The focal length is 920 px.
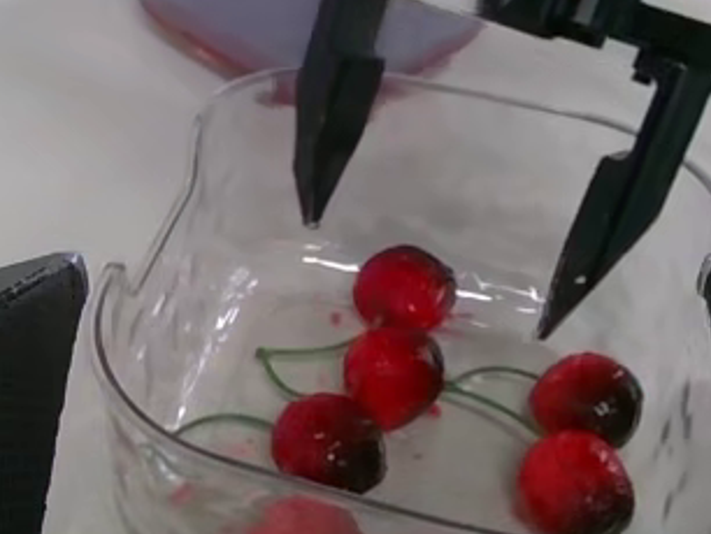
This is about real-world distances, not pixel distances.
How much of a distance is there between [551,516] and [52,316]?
0.573 ft

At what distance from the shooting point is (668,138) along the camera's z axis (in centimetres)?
21.8

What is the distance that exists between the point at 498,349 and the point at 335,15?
0.115 metres

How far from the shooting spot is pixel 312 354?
270 mm

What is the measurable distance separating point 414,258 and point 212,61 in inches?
6.51

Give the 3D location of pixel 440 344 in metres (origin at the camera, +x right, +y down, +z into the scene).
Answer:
(0.025, 0.023, 0.281)

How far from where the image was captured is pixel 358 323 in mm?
282

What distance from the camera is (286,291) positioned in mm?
288

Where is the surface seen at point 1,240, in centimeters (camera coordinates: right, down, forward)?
(-11.5, -0.9, 29.0)

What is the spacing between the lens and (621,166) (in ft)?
0.756

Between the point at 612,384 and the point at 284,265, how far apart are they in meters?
0.106

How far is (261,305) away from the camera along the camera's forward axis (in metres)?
0.282

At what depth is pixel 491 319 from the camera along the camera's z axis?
0.292m

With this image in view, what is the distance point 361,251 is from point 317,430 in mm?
87

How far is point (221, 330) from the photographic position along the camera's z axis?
0.272 metres

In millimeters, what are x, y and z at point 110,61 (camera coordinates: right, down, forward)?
(-106, -89, 387)

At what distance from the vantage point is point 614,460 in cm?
24.1
